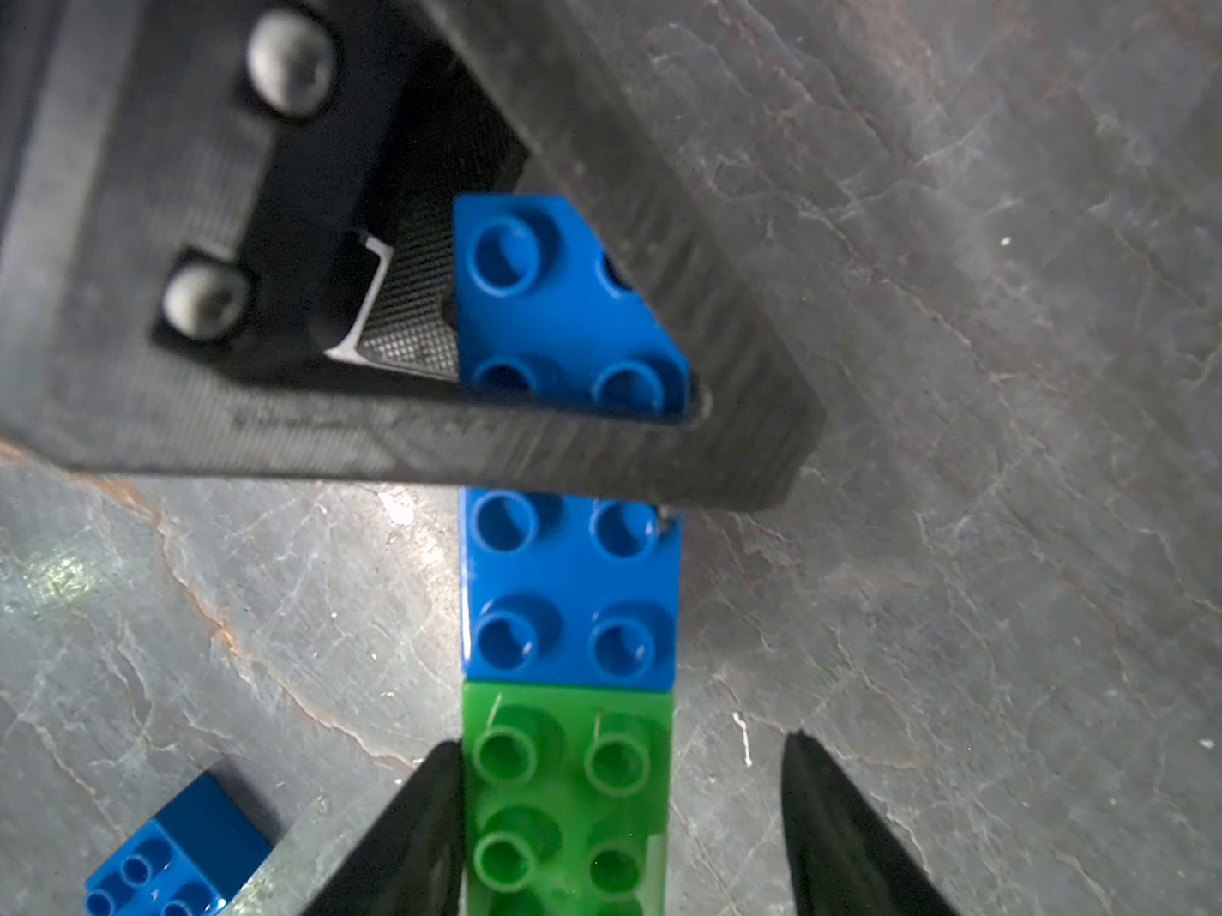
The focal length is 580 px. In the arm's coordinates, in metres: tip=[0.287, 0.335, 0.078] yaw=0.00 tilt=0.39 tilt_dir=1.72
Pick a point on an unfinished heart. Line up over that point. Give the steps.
Unfinished heart: at (570, 587)
Where the gripper would land: (634, 767)
Offset right in the picture ≈ -0.009 m
Offset up in the picture ≈ 0.032 m
Picture right, in the arm's axes = (cos(yaw), sin(yaw)) = (cos(0.00), sin(0.00)) = (1.000, 0.000)
Picture up, in the arm's axes = (-sin(yaw), cos(yaw)) = (0.000, 1.000)
Move = offset right × picture right + offset up × picture up = -0.009 × (1.000, 0.000) + 0.032 × (0.000, 1.000) = (-0.009, 0.032) m
New position = tip + move = (0.287, 0.335) + (-0.009, 0.032) = (0.278, 0.367) m
Length of the move = √((-0.009)² + 0.032²) = 0.033 m
Already lined up (within 0.02 m)? 0.033 ≥ 0.02, so no
